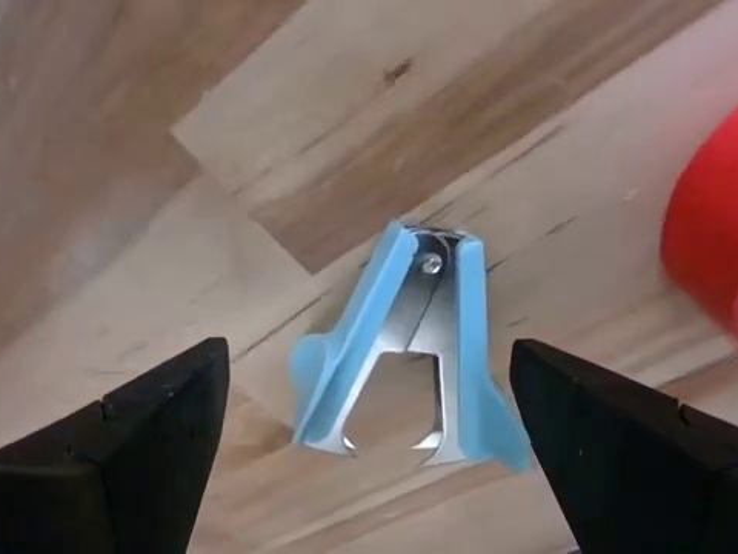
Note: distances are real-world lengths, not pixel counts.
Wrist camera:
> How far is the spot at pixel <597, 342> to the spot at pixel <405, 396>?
5.3 centimeters
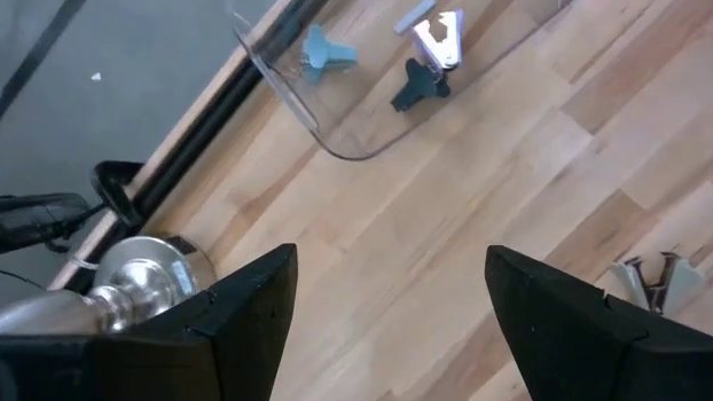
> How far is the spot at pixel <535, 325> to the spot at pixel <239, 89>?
36.5 centimeters
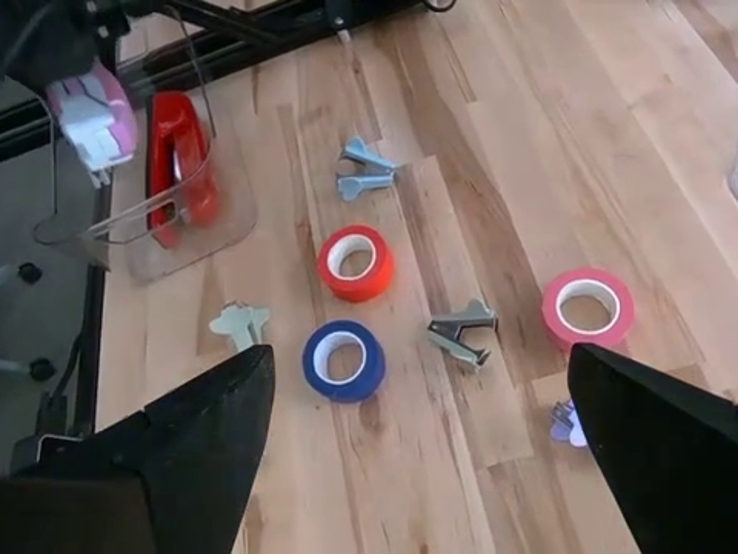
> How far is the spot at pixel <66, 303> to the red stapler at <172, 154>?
132.2 centimeters
